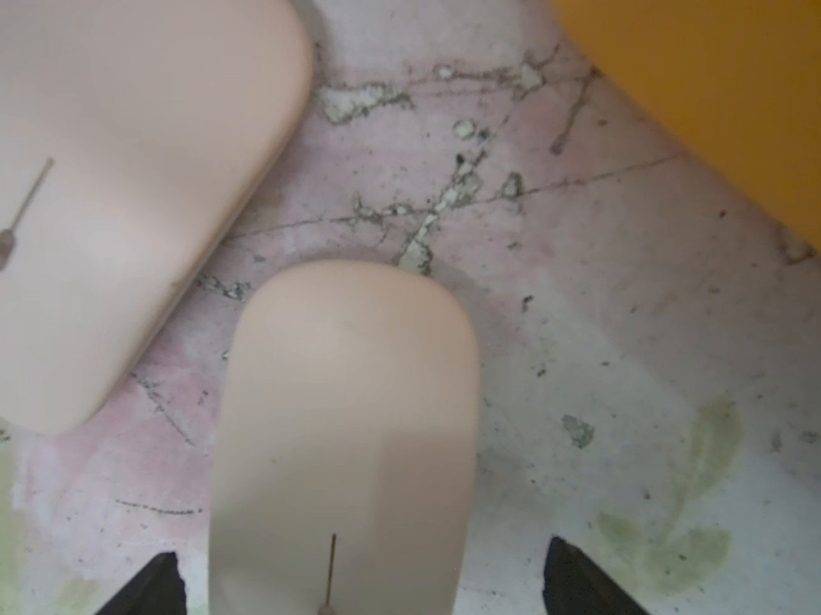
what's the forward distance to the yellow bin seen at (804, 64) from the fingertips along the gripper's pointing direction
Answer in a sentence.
Along where the gripper points, the separation between its tips and the yellow bin seen at (804, 64) is 4.3 centimetres.
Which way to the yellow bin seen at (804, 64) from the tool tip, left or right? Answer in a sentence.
Horizontally, the yellow bin seen at (804, 64) is offset from the gripper to the right.
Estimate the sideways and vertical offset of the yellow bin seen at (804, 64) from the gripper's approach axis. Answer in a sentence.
Aligning the claw with the yellow bin seen at (804, 64) in the gripper's own frame takes 9.3 centimetres right and 9.4 centimetres up.
